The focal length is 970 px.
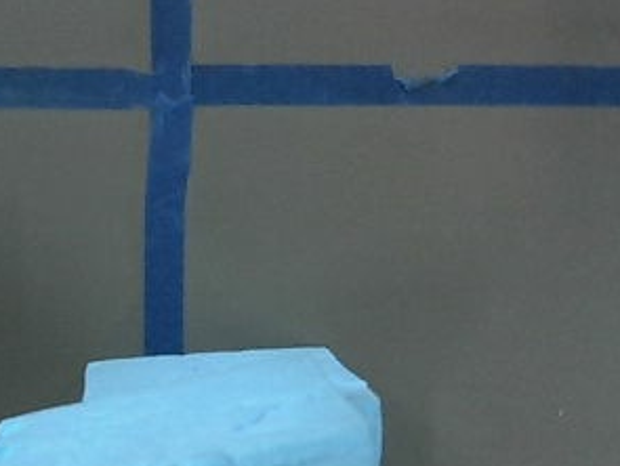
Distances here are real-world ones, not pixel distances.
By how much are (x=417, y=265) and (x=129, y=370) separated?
0.253 feet

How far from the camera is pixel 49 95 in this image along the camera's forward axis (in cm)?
23.3

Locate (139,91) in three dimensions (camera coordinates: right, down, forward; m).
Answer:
(-0.041, -0.034, 0.237)

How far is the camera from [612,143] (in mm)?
256

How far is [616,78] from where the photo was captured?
0.26m

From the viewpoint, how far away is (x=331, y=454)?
147 millimetres

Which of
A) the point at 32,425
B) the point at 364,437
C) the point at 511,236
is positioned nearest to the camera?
the point at 364,437

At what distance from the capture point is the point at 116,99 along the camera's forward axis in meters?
0.24

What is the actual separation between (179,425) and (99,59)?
109 millimetres

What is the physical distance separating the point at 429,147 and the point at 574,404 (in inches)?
3.04

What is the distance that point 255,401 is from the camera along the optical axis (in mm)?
169

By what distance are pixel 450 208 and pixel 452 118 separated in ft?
0.07

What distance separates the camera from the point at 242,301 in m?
0.24

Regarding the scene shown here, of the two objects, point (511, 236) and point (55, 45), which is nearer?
point (55, 45)

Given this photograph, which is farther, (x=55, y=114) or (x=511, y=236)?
(x=511, y=236)

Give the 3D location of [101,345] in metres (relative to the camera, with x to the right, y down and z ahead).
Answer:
(-0.052, 0.028, 0.240)

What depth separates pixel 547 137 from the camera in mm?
254

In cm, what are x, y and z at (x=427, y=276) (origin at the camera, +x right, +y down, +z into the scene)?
(2.9, 1.1, 25.2)

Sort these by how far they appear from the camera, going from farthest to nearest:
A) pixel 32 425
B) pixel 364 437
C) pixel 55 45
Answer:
pixel 55 45 → pixel 32 425 → pixel 364 437

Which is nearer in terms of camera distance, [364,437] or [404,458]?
[364,437]

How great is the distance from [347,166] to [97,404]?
3.68 inches

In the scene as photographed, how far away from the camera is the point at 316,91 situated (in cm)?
24.4

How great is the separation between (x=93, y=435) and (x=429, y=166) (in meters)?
0.12
